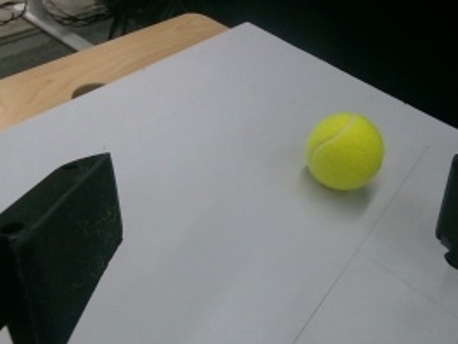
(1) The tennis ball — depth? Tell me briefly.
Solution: 299 mm, roughly.
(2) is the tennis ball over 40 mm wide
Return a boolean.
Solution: True
